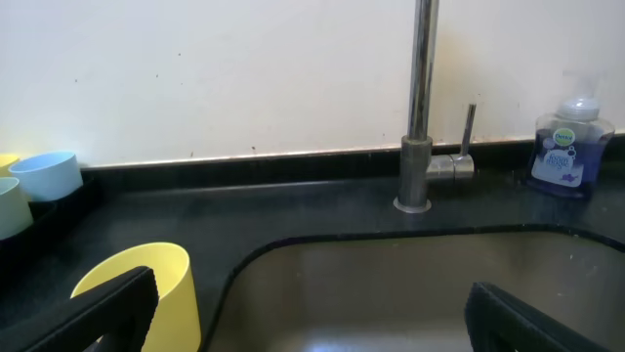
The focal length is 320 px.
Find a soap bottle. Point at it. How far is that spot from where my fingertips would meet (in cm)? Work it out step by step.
Where the fingertips would meet: at (312, 292), depth ≈ 9.7 cm
Soap bottle: at (573, 133), depth ≈ 39.0 cm
Ahead = object depth − fingertip depth = 39.0 − 9.7 = 29.3 cm
Right of the fingertips ≈ 32.3 cm
Down from the fingertips ≈ -9.1 cm
Straight-line distance = √(ahead² + right² + down²) = √(29.3² + 32.3² + (-9.1)²) = 44.5 cm
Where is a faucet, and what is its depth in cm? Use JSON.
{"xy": [424, 167], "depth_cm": 38.5}
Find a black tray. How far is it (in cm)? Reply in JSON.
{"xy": [60, 214], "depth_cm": 42.9}
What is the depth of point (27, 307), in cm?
31.7
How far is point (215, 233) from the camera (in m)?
0.406
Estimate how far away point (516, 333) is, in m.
0.076
